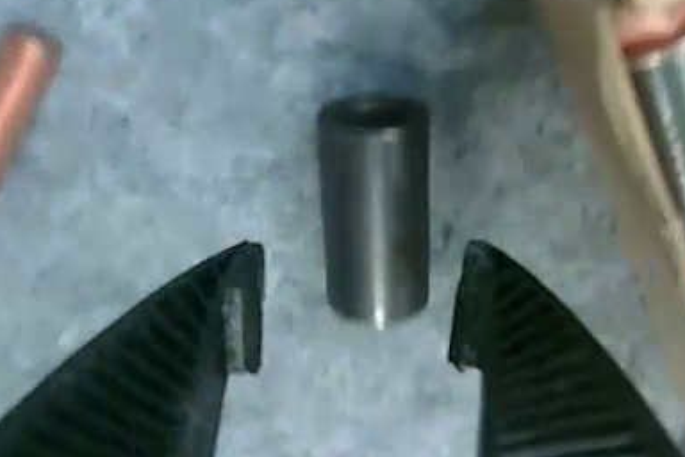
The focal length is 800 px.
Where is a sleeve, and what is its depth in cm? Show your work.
Pixel: (371, 207)
Edge pixels: (372, 93), (372, 325)
Size in the image = 325 − 93 = 232 px
Real size ≈ 3.8 cm
Distance = focal length × real size / size in the image = 800 × 3.8 / 232 = 13.1 cm
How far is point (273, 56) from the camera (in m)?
0.131
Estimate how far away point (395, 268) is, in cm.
12.9
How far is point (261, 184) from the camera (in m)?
0.140
